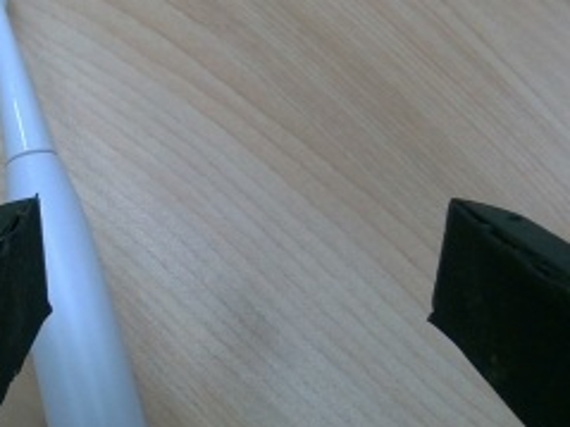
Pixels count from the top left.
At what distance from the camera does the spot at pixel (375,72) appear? About 208 mm.
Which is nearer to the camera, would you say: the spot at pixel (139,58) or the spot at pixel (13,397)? The spot at pixel (13,397).
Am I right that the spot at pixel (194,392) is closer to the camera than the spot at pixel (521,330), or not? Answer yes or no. No.
